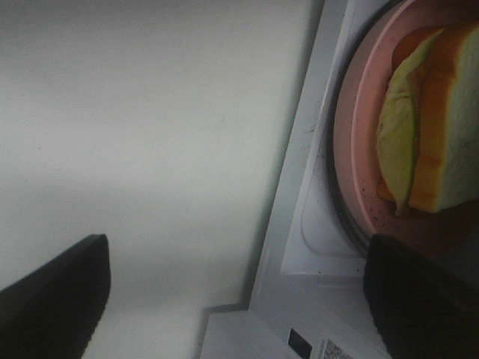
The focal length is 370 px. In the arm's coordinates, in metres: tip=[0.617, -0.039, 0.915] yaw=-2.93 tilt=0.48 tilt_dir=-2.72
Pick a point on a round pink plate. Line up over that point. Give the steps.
Round pink plate: at (432, 235)
Going straight down, the gripper lands at: (127, 153)
Gap right in the image ~ 0.222 m
Gap up in the image ~ -0.071 m
Image right, in the arm's axes = (cos(yaw), sin(yaw)) = (cos(-2.93), sin(-2.93)) = (-0.978, -0.210)
Image up, in the arm's axes = (-sin(yaw), cos(yaw)) = (0.210, -0.978)
Move = gap right * image right + gap up * image up = 0.222 * (-0.978, -0.210) + (-0.071) * (0.210, -0.978) = (-0.232, 0.023) m
Target = tip + move = (0.617, -0.039) + (-0.232, 0.023) = (0.385, -0.016) m
Length of the move = sqrt((-0.232)**2 + 0.023**2) = 0.233 m
Lined up already (within 0.02 m)? 0.233 >= 0.02, so no
